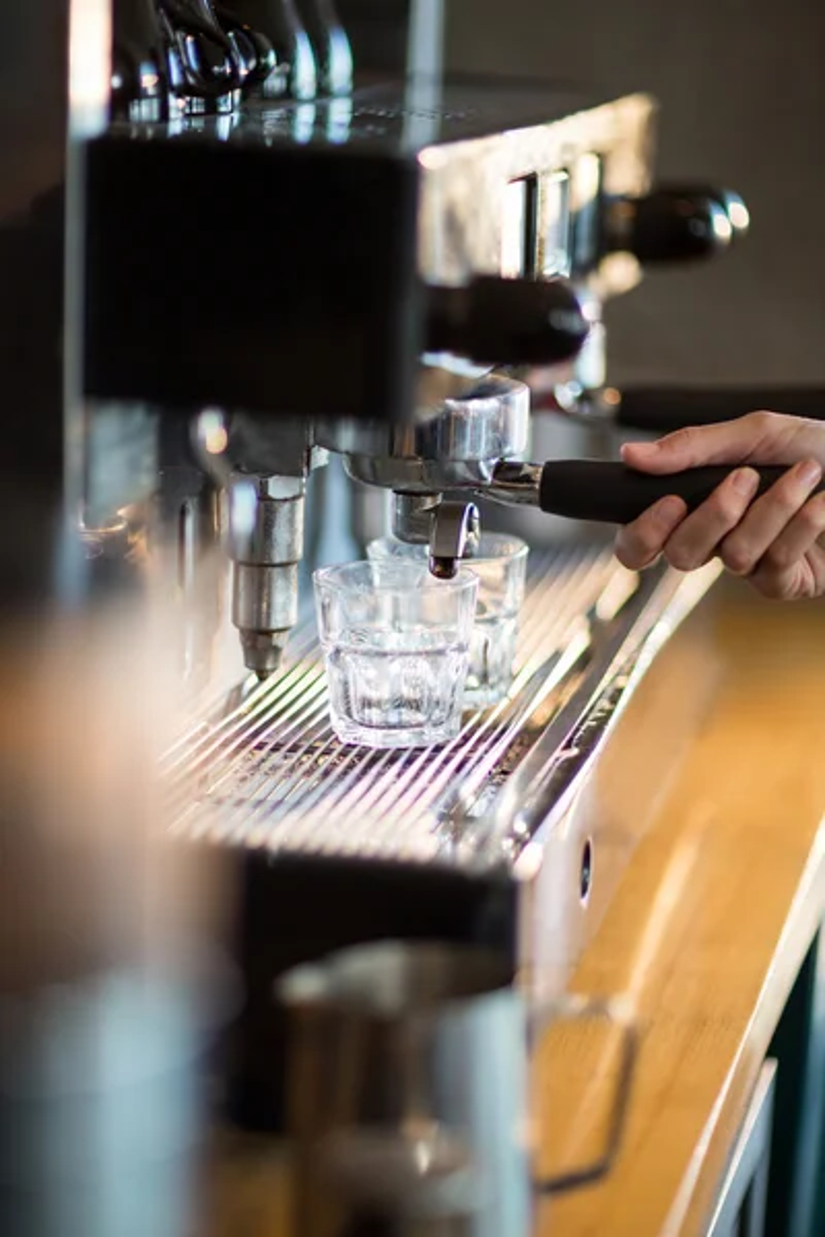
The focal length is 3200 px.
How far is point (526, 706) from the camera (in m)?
1.468
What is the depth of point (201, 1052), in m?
1.242
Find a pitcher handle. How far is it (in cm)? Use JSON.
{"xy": [623, 1085], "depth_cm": 124.7}
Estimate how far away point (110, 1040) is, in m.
1.248
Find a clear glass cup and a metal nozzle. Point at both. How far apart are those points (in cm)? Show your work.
Clear glass cup: at (394, 650), depth ~ 139.2 cm
Metal nozzle: at (269, 572), depth ~ 140.1 cm
Difference in the image plane ~ 6.5 cm
Depth difference = 140.1 - 139.2 = 0.9 cm
Straight-line distance = sqrt(difference in the image plane**2 + depth difference**2) = sqrt(6.5**2 + 0.9**2) = 6.6 cm
